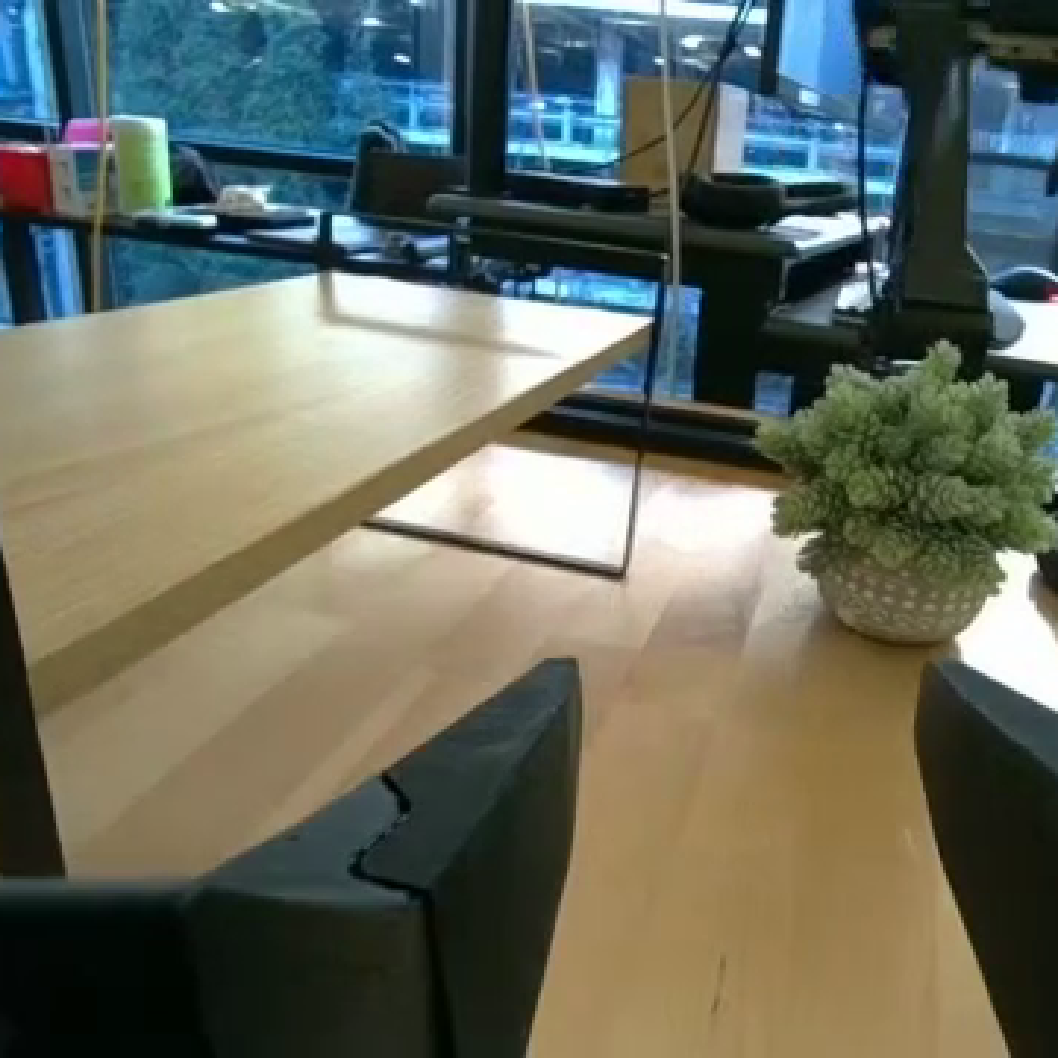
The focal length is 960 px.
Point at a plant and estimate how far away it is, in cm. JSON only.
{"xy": [915, 515], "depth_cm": 45.8}
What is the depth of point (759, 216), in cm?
114.9
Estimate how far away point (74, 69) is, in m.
3.212
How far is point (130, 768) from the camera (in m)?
0.350
